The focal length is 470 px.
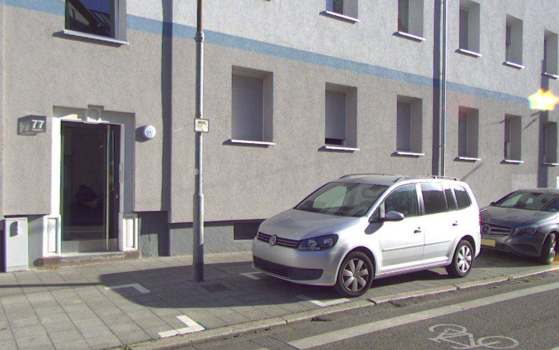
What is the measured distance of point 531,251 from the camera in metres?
9.48

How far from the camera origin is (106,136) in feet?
27.2

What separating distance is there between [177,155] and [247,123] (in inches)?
78.3

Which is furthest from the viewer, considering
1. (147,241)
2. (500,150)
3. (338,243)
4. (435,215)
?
(500,150)

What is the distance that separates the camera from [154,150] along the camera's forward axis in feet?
27.8

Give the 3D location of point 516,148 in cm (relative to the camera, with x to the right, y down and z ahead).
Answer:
(793, -85, 1640)

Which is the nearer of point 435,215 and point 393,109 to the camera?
point 435,215

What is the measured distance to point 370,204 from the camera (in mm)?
6876

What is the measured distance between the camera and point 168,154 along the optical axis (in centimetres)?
862

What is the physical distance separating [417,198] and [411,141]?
624cm

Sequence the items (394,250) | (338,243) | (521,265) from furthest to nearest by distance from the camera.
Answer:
(521,265), (394,250), (338,243)

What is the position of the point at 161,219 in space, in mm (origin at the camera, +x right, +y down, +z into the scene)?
(-2230, 795, 8659)

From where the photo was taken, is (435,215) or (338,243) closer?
(338,243)

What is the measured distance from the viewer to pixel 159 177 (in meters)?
8.54

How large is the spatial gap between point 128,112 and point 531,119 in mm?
13893

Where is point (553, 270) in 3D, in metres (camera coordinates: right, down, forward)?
(5.08, 1.71, 9.08)

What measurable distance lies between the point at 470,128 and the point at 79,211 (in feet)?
38.2

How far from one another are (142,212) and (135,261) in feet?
2.90

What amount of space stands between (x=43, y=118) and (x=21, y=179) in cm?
100

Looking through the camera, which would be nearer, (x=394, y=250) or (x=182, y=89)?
(x=394, y=250)

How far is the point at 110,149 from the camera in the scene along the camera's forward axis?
8079mm

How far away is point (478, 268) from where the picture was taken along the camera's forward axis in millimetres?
8756

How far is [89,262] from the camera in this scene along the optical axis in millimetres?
7740
